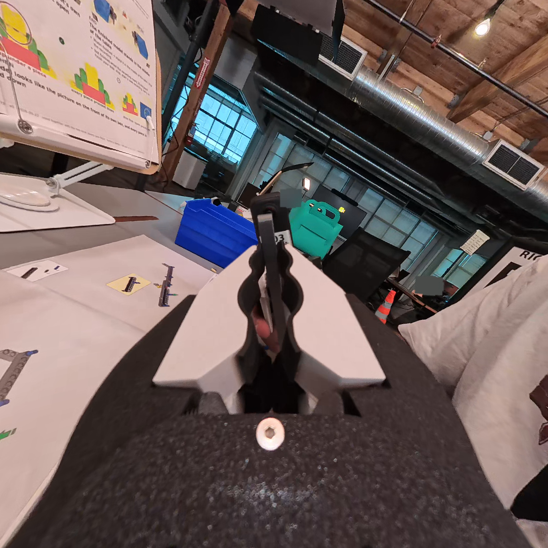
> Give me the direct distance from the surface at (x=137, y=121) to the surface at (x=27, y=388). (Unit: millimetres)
431
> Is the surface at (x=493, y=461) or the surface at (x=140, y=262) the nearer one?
surface at (x=493, y=461)
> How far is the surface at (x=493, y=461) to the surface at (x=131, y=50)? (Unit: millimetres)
760
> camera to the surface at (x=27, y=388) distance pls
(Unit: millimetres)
160
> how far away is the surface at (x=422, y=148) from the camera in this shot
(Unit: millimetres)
4801
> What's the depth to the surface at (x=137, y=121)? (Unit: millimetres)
405
